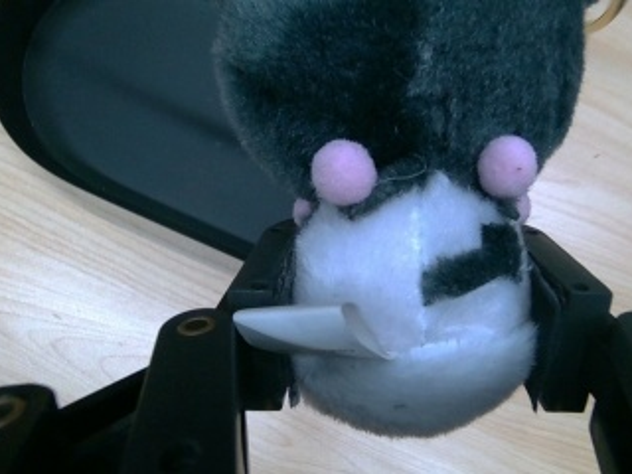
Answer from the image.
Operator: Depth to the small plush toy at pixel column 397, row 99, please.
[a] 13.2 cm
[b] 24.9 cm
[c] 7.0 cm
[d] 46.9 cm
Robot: c
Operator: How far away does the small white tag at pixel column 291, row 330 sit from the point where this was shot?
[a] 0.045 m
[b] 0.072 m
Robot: b
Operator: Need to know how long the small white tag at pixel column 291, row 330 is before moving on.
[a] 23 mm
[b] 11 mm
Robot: a
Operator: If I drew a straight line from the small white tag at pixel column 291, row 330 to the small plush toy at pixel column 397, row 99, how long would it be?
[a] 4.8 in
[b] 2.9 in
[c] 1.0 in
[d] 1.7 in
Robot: d
